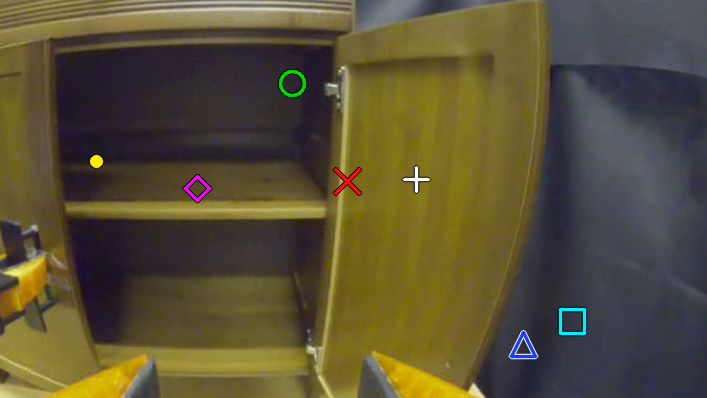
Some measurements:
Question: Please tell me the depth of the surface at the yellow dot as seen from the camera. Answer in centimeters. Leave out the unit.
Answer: 65.1

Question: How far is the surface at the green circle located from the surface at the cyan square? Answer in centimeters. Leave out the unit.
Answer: 93.2

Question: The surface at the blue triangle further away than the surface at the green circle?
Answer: yes

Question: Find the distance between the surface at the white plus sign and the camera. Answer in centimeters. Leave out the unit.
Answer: 29.9

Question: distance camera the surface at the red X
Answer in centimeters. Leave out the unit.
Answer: 44.8

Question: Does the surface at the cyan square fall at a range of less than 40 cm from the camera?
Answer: no

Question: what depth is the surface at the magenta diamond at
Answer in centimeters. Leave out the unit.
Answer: 53.8

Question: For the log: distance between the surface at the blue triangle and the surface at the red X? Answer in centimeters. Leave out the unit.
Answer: 97.3

